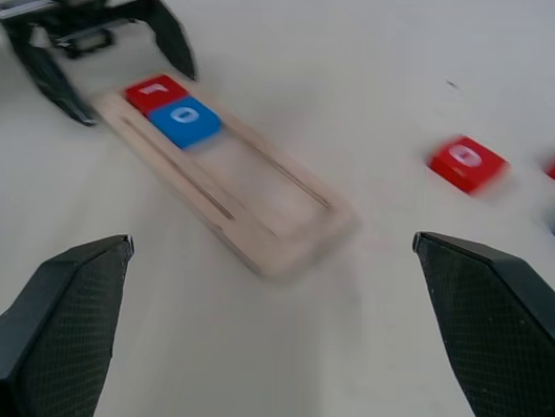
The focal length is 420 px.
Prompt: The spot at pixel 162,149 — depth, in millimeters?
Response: The depth of the spot at pixel 162,149 is 244mm.

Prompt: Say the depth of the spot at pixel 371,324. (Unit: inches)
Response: The spot at pixel 371,324 lies at roughly 7.4in from the camera.

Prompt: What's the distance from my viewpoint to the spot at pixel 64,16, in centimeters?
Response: The z-distance from the camera to the spot at pixel 64,16 is 26.4cm.

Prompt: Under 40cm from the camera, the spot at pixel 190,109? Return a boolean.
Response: true

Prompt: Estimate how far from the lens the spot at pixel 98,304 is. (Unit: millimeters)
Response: The distance between the lens and the spot at pixel 98,304 is 79mm.

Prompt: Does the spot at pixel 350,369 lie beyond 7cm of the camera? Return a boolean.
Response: true

